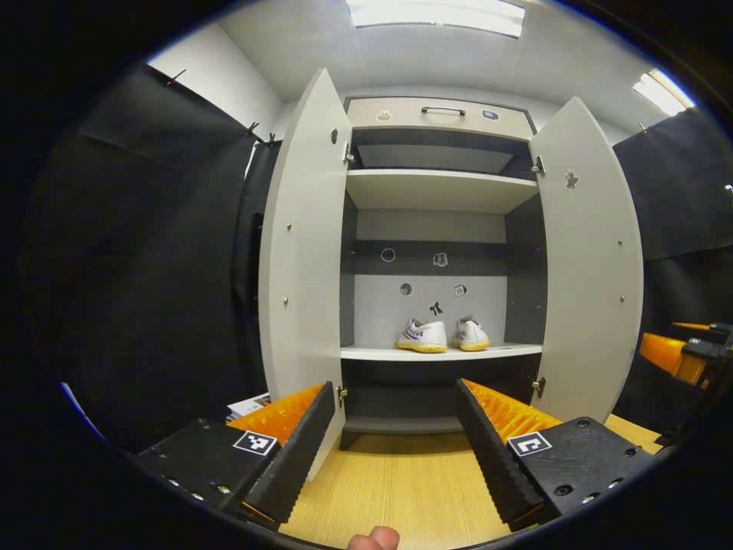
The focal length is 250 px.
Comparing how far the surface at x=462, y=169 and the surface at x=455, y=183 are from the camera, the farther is the surface at x=462, y=169.
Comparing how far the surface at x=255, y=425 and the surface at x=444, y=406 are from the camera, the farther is the surface at x=444, y=406.
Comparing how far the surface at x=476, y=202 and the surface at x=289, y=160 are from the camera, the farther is the surface at x=476, y=202.
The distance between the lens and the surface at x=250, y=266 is 110.5 cm.
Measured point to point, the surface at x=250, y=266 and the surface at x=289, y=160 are 94.2 cm apart.
